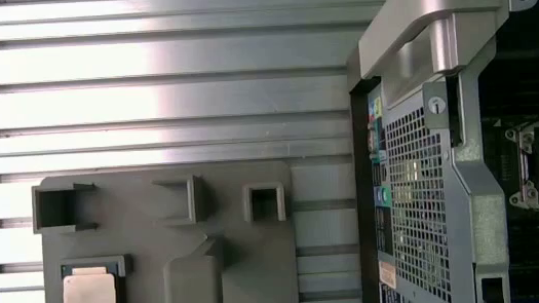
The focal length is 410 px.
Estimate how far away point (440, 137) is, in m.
0.217
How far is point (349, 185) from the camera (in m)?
0.361
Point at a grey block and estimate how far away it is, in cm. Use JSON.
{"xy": [191, 276], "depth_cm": 21.3}
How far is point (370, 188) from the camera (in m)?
0.343
